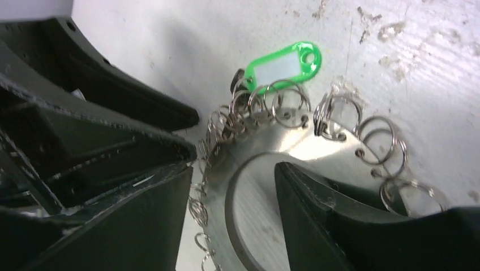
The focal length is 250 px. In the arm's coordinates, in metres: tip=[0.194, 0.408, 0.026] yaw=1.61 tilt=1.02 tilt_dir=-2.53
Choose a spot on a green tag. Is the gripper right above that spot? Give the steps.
Green tag: at (294, 63)
Going straight down, the gripper lands at: (256, 160)
Error right in the picture ≈ 0.028 m
Error up in the picture ≈ 0.061 m
Picture right, in the arm's axes = (cos(yaw), sin(yaw)) = (cos(1.61), sin(1.61)) = (-0.039, 0.999)
Picture up, in the arm's axes = (-sin(yaw), cos(yaw)) = (-0.999, -0.039)
Move = error right × picture right + error up × picture up = 0.028 × (-0.039, 0.999) + 0.061 × (-0.999, -0.039) = (-0.062, 0.026) m
New position = tip + move = (0.194, 0.408) + (-0.062, 0.026) = (0.132, 0.434) m
Distance to move = √((-0.062)² + 0.026²) = 0.067 m
Lined up (within 0.02 m)? 0.067 ≥ 0.02, so no
